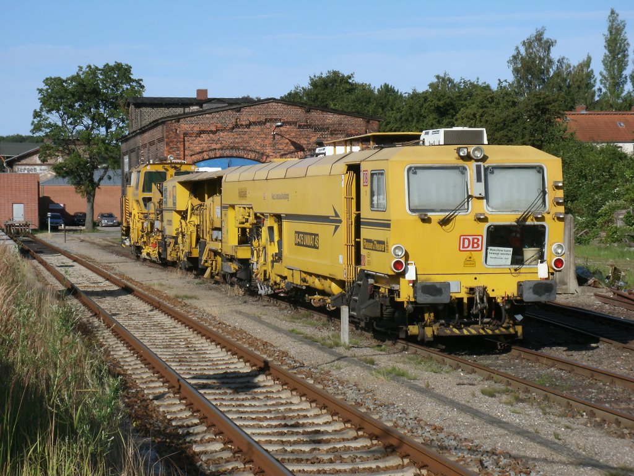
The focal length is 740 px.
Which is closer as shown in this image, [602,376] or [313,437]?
[313,437]

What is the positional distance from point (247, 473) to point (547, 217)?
6439 millimetres

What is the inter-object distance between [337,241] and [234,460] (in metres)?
6.07

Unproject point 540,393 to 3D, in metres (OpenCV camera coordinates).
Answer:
(2.59, 1.80, 8.61)

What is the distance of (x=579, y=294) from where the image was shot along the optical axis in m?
17.2

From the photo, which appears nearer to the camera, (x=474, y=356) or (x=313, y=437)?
(x=313, y=437)

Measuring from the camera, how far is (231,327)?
13.6 metres

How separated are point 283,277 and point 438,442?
8.73 metres

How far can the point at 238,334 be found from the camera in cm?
1282

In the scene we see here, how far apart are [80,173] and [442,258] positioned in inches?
2162

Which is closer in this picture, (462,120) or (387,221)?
(387,221)

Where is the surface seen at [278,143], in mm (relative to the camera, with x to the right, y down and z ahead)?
(-1829, -4464, 35188)

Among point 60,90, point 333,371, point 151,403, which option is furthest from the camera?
point 60,90

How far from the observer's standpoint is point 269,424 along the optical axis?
294 inches

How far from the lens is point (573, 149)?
3747 cm

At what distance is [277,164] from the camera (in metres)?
16.1

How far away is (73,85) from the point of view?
61.8 m

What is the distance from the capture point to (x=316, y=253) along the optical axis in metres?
13.1

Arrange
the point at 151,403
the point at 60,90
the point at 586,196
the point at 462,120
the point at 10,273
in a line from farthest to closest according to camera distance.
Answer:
1. the point at 60,90
2. the point at 462,120
3. the point at 586,196
4. the point at 10,273
5. the point at 151,403

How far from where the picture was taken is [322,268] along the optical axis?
12805mm

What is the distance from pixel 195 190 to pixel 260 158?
1207 centimetres

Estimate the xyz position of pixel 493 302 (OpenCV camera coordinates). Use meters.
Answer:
(2.58, 0.94, 10.89)

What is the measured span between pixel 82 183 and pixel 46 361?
5558 cm
